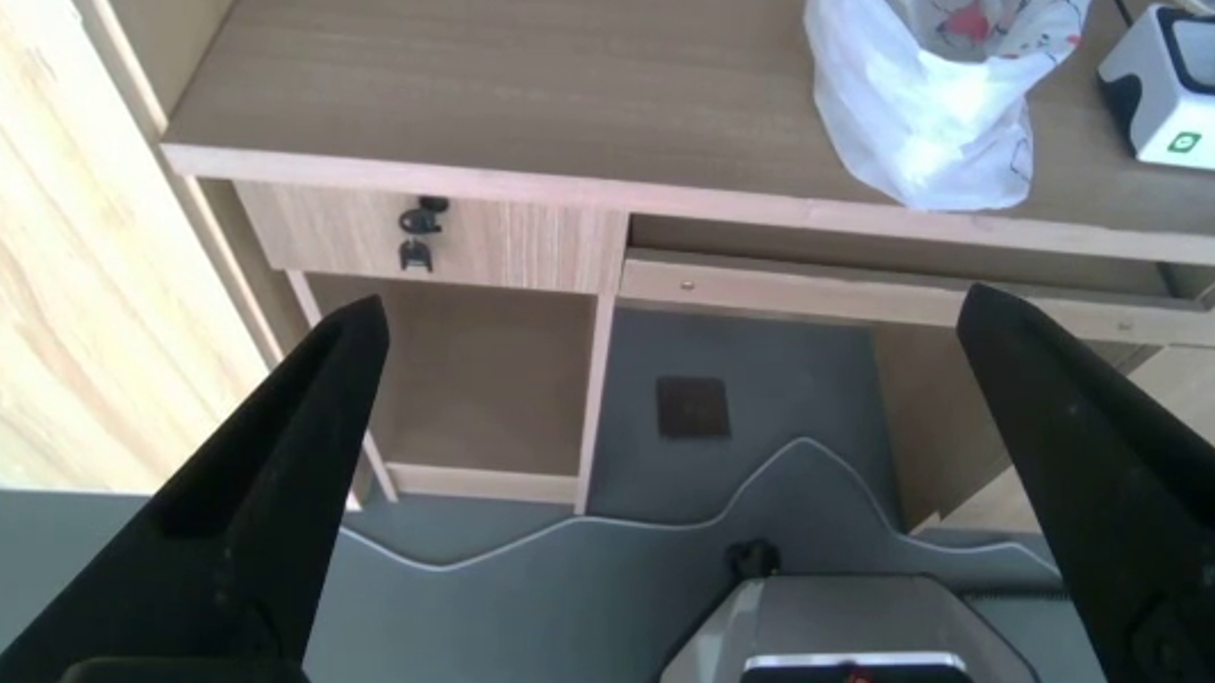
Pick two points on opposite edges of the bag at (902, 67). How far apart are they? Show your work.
Real size ~ 15.2 cm
Edge pixels: (815, 67), (1054, 67)
Size in pixels = 1054 - 815 = 239 px
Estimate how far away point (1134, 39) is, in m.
0.577
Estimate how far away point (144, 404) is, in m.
0.807
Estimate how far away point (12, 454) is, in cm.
93.5
